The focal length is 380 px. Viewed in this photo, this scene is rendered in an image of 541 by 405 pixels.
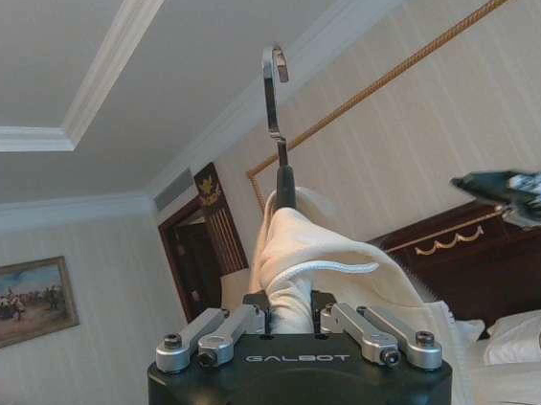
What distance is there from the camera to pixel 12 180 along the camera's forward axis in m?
2.722

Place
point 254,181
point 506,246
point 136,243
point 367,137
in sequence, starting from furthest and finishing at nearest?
point 136,243, point 254,181, point 367,137, point 506,246

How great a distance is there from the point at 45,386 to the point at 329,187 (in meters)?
2.589

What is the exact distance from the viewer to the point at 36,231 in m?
3.165

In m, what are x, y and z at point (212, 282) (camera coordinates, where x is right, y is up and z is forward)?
(-0.589, -0.812, 3.779)

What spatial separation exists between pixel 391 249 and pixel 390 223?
0.148m

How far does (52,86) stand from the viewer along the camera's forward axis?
2151mm

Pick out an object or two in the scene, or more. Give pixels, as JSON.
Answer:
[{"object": "silver hook", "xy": [270, 91]}]

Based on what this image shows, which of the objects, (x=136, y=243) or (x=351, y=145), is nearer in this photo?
(x=351, y=145)

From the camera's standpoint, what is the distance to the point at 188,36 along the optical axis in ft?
6.563

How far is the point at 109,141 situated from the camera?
272.1 cm

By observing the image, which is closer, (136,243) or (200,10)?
(200,10)

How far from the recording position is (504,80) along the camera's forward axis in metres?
1.693

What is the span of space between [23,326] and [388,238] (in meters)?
2.766

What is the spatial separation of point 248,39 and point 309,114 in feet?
1.911

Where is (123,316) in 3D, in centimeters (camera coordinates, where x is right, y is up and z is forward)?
(-132.7, -103.3, 336.0)

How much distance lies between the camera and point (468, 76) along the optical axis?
1788 millimetres

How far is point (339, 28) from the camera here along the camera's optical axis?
221.5 cm
